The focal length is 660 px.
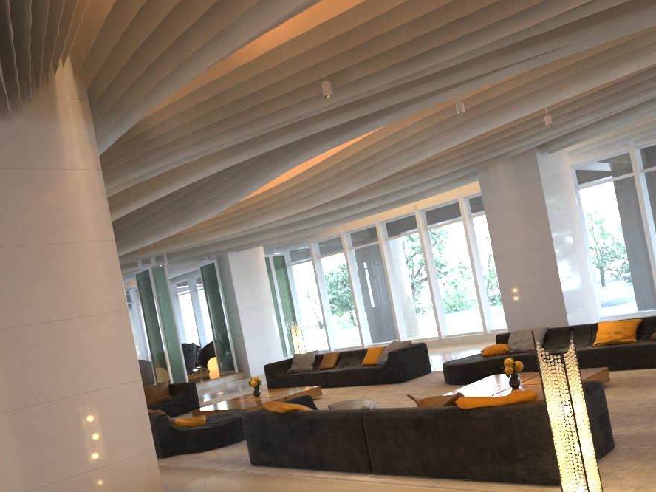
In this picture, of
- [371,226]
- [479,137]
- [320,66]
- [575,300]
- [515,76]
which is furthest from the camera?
[371,226]

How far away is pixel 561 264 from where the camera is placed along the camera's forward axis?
37.5ft

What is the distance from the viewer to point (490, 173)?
479 inches

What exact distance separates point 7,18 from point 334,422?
159 inches

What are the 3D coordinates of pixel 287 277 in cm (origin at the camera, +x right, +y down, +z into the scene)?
(-123, 97, 2027)

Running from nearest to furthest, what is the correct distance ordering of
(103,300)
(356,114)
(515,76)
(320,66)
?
1. (103,300)
2. (320,66)
3. (356,114)
4. (515,76)

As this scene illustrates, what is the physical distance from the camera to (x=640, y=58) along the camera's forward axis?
285 inches

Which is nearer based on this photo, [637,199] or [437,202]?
[637,199]

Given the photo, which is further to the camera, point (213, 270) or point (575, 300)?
point (213, 270)

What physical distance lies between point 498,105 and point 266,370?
25.3ft

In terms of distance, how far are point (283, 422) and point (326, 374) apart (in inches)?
231

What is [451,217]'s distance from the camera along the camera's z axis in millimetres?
16074

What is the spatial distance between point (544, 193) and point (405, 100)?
556cm

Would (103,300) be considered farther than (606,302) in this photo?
No

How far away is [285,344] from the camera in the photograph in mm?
19689

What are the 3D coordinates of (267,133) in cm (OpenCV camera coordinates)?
(-69, -130, 781)

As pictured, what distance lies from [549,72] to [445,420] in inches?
180

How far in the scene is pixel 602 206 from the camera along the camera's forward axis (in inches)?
525

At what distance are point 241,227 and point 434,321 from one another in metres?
5.65

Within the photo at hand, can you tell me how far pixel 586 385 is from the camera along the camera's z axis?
4.95m

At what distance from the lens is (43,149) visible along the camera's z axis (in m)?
5.64

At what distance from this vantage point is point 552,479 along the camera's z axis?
444 centimetres

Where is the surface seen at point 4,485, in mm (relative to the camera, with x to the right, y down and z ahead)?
(-2400, 1784, 4902)
